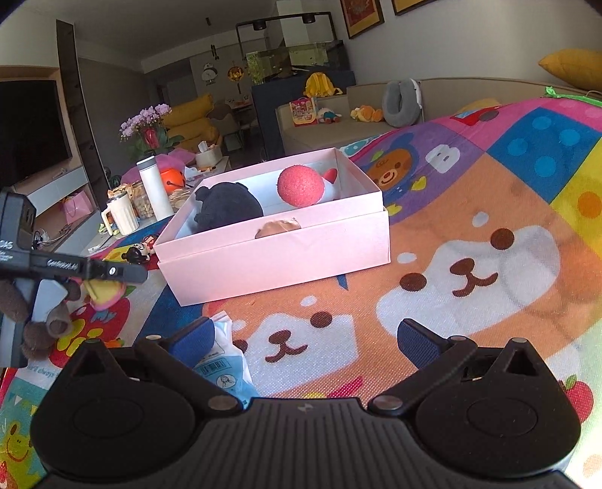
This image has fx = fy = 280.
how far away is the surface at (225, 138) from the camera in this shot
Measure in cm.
393 cm
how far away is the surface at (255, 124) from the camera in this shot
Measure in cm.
379 cm
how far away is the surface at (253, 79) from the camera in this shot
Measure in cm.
231 cm
